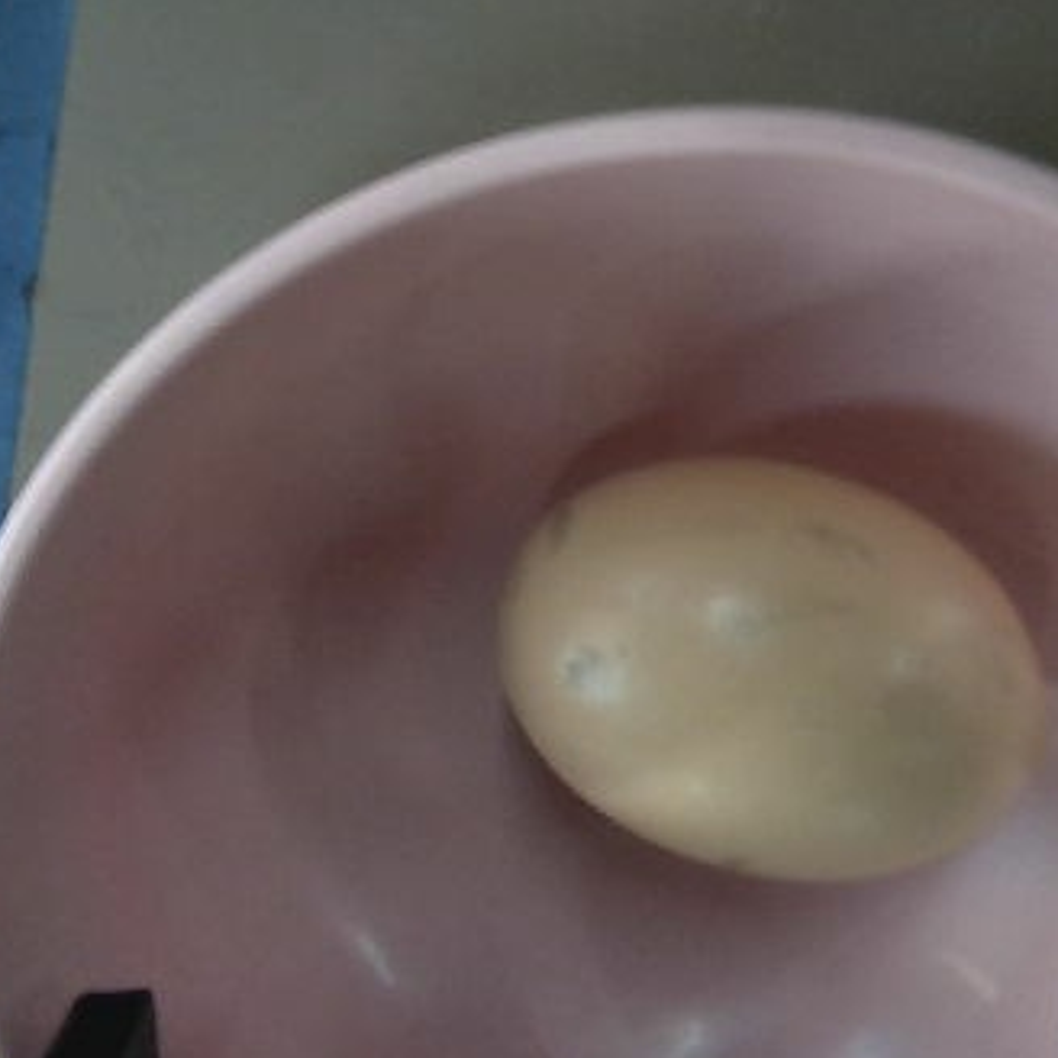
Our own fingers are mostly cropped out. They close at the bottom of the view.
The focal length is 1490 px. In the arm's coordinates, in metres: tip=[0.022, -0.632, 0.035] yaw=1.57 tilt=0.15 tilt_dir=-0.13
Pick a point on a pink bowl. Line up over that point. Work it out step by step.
Pink bowl: pixel (237, 785)
Spot straight below the gripper: (591, 909)
Gap right in the picture ~ -0.041 m
Gap up in the picture ~ 0.021 m
Picture right, in the arm's axes = (cos(yaw), sin(yaw)) = (cos(1.57), sin(1.57)) = (0.001, 1.000)
Picture up, in the arm's axes = (-sin(yaw), cos(yaw)) = (-1.000, 0.001)
Move = gap right * picture right + gap up * picture up = -0.041 * (0.001, 1.000) + 0.021 * (-1.000, 0.001) = (-0.021, -0.041) m
New position = tip + move = (0.022, -0.632) + (-0.021, -0.041) = (0.001, -0.673) m
Distance to move = sqrt((-0.021)**2 + (-0.041)**2) = 0.046 m
Already lined up (within 0.02 m)? 0.046 >= 0.02, so no
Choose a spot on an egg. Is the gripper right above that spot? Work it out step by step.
Egg: pixel (769, 669)
Spot straight below the gripper: (591, 909)
Gap right in the picture ~ 0.015 m
Gap up in the picture ~ 0.042 m
Picture right, in the arm's axes = (cos(yaw), sin(yaw)) = (cos(1.57), sin(1.57)) = (0.001, 1.000)
Picture up, in the arm's axes = (-sin(yaw), cos(yaw)) = (-1.000, 0.001)
Move = gap right * picture right + gap up * picture up = 0.015 * (0.001, 1.000) + 0.042 * (-1.000, 0.001) = (-0.042, 0.015) m
New position = tip + move = (0.022, -0.632) + (-0.042, 0.015) = (-0.020, -0.617) m
Distance to move = sqrt((-0.042)**2 + 0.015**2) = 0.045 m
Lined up (within 0.02 m)? 0.045 >= 0.02, so no
